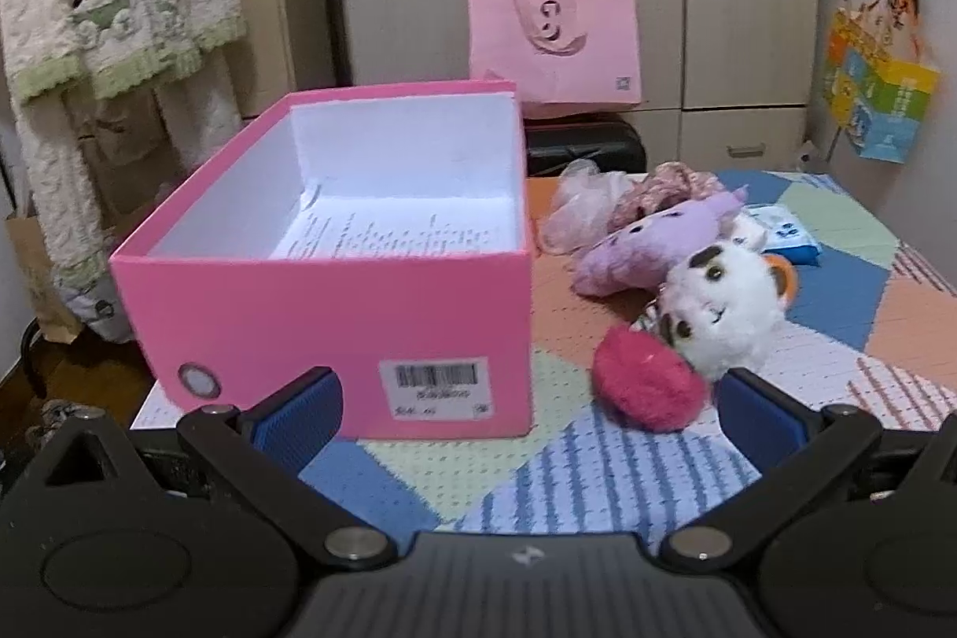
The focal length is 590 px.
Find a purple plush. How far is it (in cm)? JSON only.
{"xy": [637, 256], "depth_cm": 33.0}
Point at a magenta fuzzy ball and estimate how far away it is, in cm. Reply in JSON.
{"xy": [642, 376], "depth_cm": 26.9}
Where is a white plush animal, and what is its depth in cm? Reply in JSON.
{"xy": [720, 301], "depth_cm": 27.8}
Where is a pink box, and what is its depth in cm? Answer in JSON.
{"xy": [358, 234], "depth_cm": 46.8}
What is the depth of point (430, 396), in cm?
26.4
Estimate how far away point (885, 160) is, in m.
1.001
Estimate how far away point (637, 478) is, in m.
0.255
